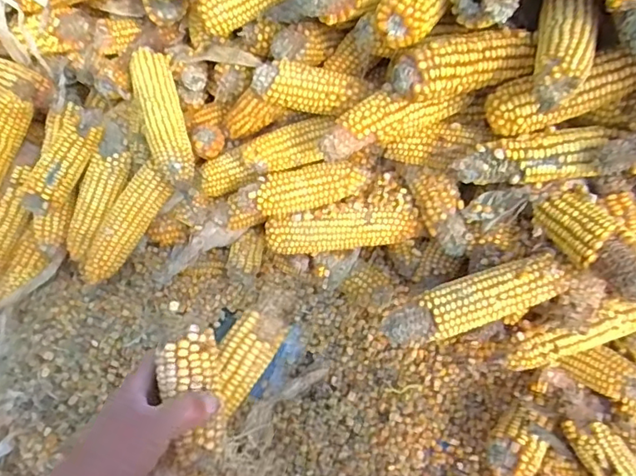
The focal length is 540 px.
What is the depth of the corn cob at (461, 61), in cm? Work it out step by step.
Edges: (387, 77), (535, 50)
Physical size ≈ 13.9 cm
Apparent size = √((535 - 387)² + (77 - 50)²) = 150 px
Distance from the camera = focal length × physical size / apparent size = 540 × 13.9 / 150 = 50.0 cm
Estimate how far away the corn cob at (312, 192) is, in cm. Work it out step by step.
Edges: (255, 200), (368, 173)
Physical size ≈ 13.2 cm
Apparent size = √((368 - 255)² + (200 - 173)²) = 116 px
Distance from the camera = focal length × physical size / apparent size = 540 × 13.2 / 116 = 61.4 cm
